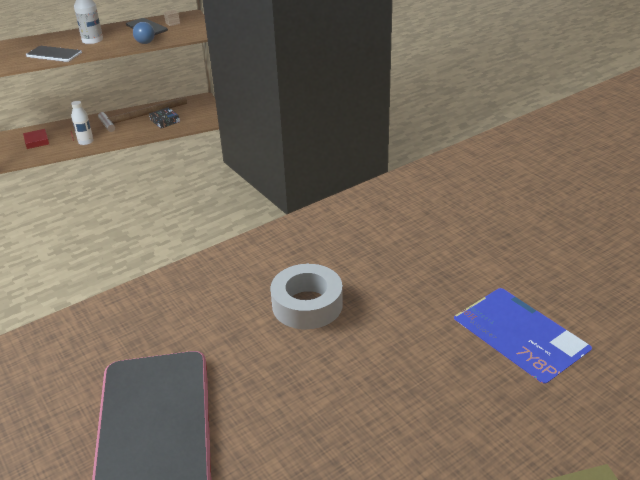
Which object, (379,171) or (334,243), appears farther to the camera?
(379,171)

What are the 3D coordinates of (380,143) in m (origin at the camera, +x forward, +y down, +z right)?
(2.144, -0.283, 0.177)

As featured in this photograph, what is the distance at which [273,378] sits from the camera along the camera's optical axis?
50.9 centimetres

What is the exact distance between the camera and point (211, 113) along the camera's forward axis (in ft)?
8.45

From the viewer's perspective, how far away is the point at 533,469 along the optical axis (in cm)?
44.3

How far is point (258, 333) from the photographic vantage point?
545 mm

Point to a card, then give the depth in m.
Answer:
(523, 335), 0.533 m

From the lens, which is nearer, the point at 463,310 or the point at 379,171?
the point at 463,310

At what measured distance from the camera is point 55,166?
7.656 ft

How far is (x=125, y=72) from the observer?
9.513ft

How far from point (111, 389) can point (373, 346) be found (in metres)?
0.18

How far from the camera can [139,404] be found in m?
0.48

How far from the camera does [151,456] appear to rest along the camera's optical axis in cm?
45.0

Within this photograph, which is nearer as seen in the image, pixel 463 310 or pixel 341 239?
pixel 463 310

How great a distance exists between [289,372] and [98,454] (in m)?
0.14

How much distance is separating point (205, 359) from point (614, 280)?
0.32 metres

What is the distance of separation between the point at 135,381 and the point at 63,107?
7.831ft

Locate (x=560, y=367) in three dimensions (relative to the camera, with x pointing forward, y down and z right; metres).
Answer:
(0.507, 0.088, 0.167)
